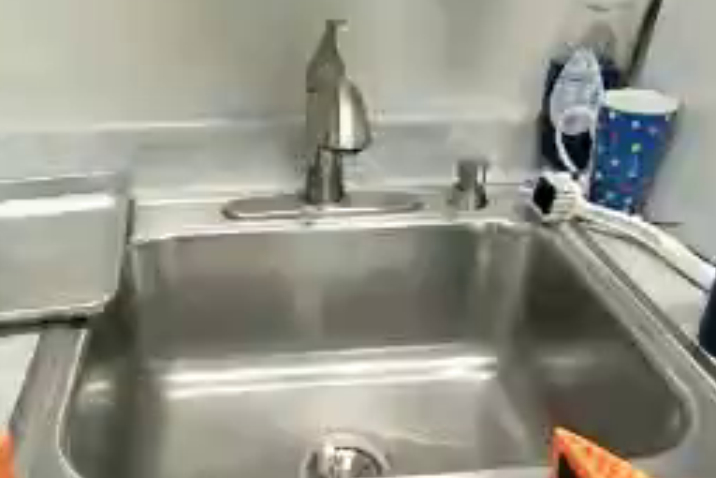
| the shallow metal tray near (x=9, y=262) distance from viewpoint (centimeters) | 76.0 |
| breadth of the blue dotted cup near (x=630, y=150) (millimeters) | 81 |
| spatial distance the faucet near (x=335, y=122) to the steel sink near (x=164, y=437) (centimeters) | 42.6 |
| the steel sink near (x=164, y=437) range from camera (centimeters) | 80.6 |
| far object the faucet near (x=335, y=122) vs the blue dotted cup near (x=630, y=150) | blue dotted cup |
